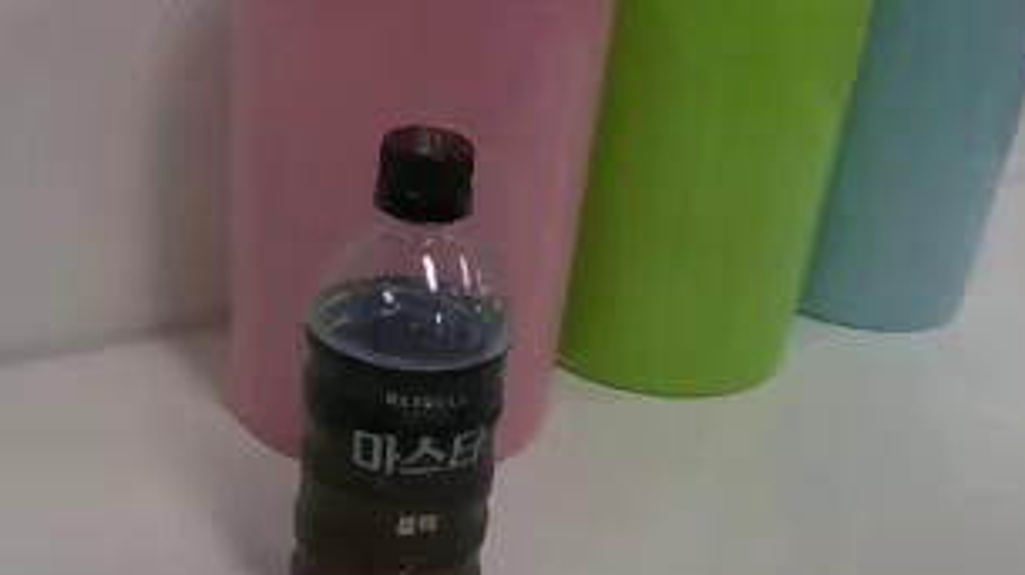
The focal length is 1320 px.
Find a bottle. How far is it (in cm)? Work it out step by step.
Pixel: (401, 398)
Endpoints: (305, 384), (506, 399)
Span in the image = sqrt((506 - 305)^2 + (399 - 384)^2) = 202 px
Actual span: about 6.6 cm
Distance = focal length * actual span / span in the image = 1320 * 6.6 / 202 = 43.1 cm
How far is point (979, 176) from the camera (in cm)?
73.6
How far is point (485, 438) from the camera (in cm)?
44.7
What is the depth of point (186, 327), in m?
0.659
